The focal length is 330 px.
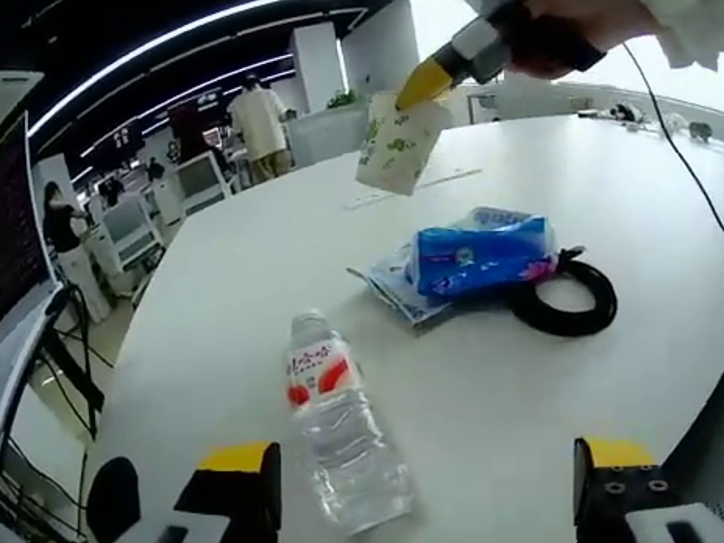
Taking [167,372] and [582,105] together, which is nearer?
[167,372]

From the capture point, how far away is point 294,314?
13.98 inches

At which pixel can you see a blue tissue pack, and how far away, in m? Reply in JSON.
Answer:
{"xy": [482, 248], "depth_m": 0.305}

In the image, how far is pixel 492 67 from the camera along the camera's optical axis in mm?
205

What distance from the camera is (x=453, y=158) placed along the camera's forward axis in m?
0.767

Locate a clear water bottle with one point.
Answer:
(336, 428)

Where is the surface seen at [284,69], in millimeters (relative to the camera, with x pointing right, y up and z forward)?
(-1641, 3806, 5310)

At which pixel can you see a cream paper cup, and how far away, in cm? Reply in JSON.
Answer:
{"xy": [400, 144], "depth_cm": 25.3}

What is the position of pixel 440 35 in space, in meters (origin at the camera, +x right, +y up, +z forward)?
(0.836, 3.125, 3.419)

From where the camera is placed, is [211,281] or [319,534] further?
[211,281]

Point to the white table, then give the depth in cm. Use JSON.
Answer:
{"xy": [667, 239], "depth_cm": 28.9}

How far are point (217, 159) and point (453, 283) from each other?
2.635m

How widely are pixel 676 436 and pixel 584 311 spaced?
0.142 metres

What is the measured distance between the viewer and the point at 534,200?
460mm

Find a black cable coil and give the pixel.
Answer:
(567,298)

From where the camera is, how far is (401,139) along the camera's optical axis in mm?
252

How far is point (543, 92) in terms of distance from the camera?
7.829ft

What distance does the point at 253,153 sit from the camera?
263.1cm

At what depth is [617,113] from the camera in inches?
47.98

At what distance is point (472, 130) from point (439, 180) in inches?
24.48

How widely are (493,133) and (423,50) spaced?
392.6cm

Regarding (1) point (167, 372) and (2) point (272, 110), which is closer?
(1) point (167, 372)
